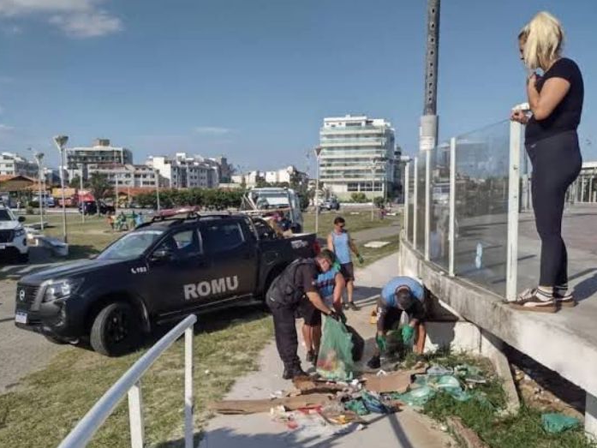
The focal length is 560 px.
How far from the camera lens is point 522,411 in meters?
4.96

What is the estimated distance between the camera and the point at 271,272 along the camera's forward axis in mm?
9854

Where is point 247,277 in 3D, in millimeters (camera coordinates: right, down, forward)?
(-871, 915, 9419)

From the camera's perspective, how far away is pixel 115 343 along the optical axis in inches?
294

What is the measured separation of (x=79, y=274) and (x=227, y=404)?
3231 millimetres

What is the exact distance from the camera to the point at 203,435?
4.72 meters

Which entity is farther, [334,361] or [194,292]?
[194,292]

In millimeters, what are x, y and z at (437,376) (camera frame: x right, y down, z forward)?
(1429, 1571, 5754)

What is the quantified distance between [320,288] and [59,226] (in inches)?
1397

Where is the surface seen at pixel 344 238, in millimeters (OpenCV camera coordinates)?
(861, 272, 10379)

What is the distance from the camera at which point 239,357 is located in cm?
718

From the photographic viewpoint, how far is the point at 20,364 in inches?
297

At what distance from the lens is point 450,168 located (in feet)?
19.4

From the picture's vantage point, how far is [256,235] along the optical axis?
387 inches

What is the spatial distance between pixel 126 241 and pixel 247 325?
2.39m

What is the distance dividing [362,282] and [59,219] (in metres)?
43.0

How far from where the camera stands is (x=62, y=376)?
6.86 metres

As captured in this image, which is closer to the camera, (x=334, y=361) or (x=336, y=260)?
(x=334, y=361)

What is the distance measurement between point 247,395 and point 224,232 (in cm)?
403

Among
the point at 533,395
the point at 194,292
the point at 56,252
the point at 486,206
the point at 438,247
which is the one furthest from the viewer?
the point at 56,252

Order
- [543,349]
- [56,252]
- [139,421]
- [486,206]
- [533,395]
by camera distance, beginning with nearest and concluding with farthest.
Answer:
[139,421], [543,349], [486,206], [533,395], [56,252]

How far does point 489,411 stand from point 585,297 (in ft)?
4.42

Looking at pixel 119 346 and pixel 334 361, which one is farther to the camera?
pixel 119 346
